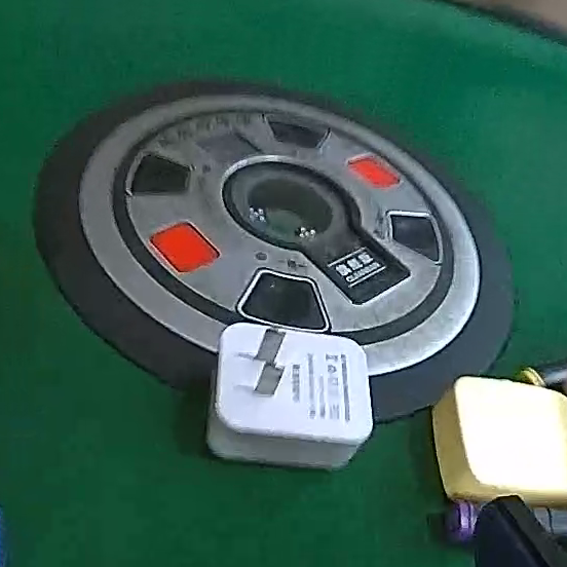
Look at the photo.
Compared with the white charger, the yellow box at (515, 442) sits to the right in the photo.
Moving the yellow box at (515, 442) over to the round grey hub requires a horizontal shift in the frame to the left.
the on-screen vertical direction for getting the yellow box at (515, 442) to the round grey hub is up
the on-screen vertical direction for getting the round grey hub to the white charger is down
